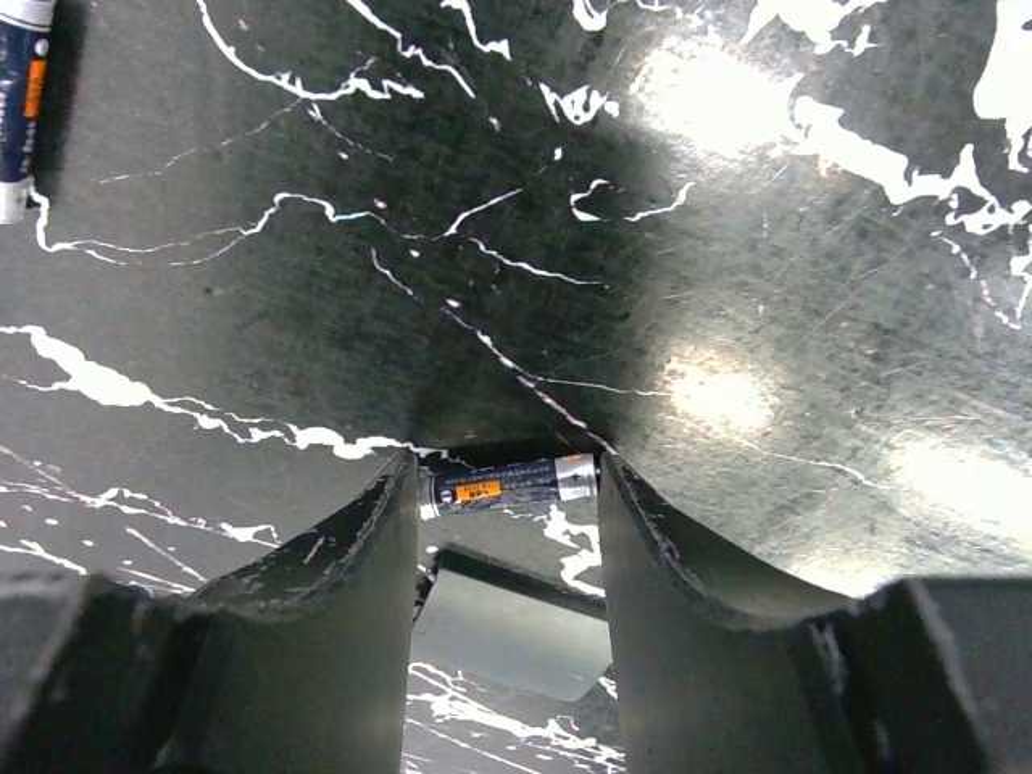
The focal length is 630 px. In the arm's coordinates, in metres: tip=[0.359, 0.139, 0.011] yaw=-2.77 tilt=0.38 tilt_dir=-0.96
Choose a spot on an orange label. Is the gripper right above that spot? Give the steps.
Orange label: at (468, 492)
Going straight down, the gripper lands at: (514, 476)
Gap right in the image ≈ -0.011 m
Gap up in the image ≈ -0.002 m
Image right, in the arm's axes = (cos(yaw), sin(yaw)) = (cos(-2.77), sin(-2.77)) = (-0.932, -0.363)
Image up, in the arm's axes = (-sin(yaw), cos(yaw)) = (0.363, -0.932)
Move = gap right × image right + gap up × image up = -0.011 × (-0.932, -0.363) + (-0.002) × (0.363, -0.932) = (0.010, 0.006) m
Target = tip + move = (0.359, 0.139) + (0.010, 0.006) = (0.369, 0.145) m
Length of the move = √(0.010² + 0.006²) = 0.012 m
Lined up (within 0.02 m)? 0.012 < 0.02, so yes
